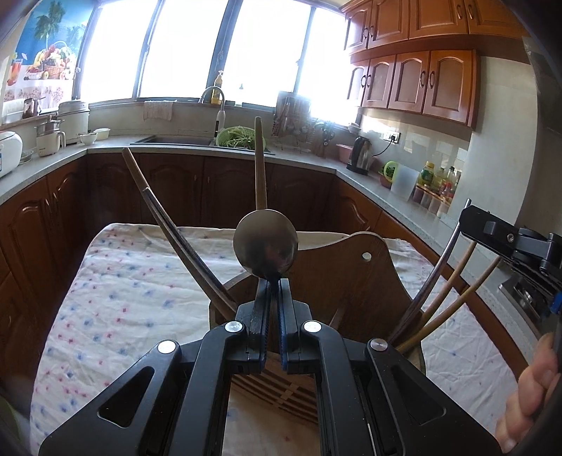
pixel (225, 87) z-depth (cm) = 133.8
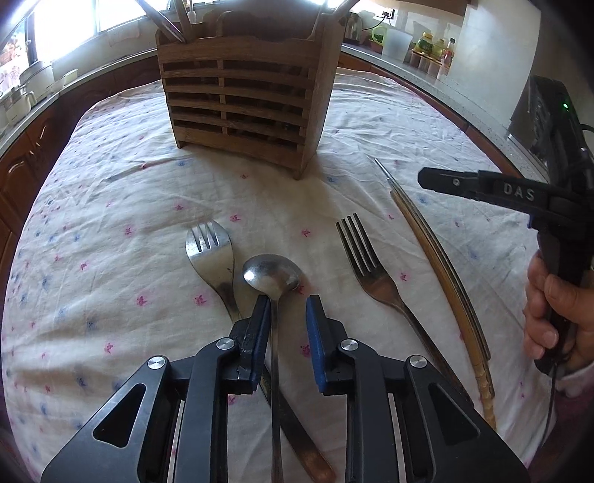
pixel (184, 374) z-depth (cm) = 6.2
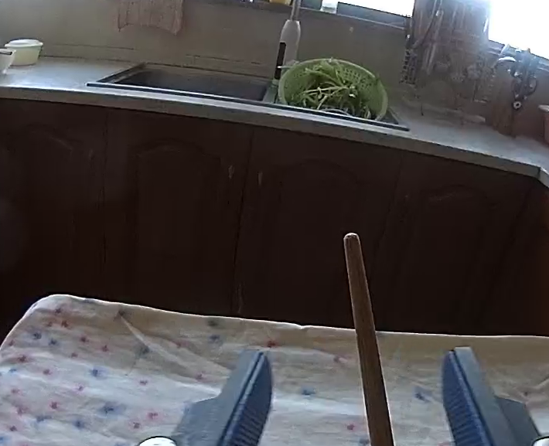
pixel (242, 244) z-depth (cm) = 118.7
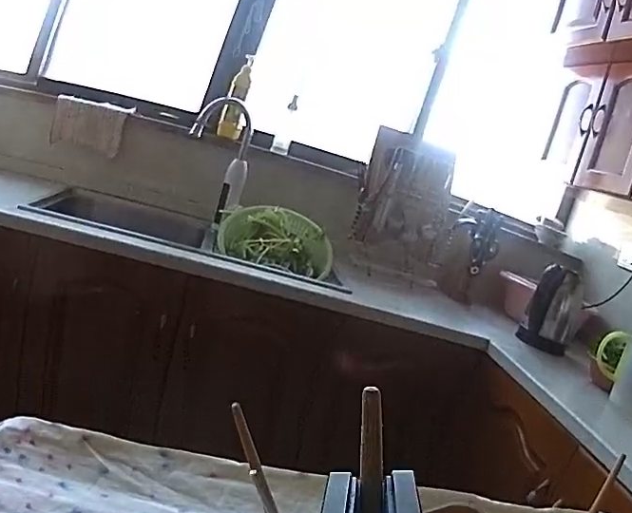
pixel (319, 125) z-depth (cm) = 193.2
